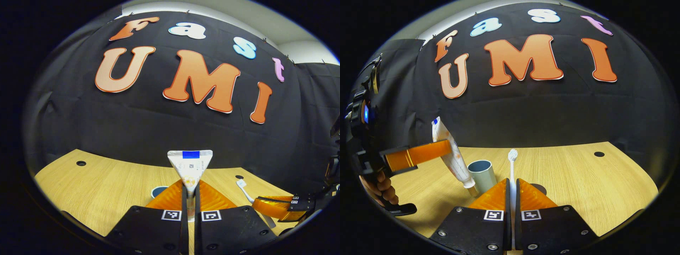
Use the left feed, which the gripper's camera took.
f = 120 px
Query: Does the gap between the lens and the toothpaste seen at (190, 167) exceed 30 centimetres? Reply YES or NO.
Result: NO
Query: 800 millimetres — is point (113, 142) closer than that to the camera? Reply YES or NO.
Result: YES
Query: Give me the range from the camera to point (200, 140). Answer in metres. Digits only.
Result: 0.580
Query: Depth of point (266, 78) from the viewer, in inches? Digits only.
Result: 19.7
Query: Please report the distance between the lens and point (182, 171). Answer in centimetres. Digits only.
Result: 12.7
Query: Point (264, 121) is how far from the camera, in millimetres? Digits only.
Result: 570
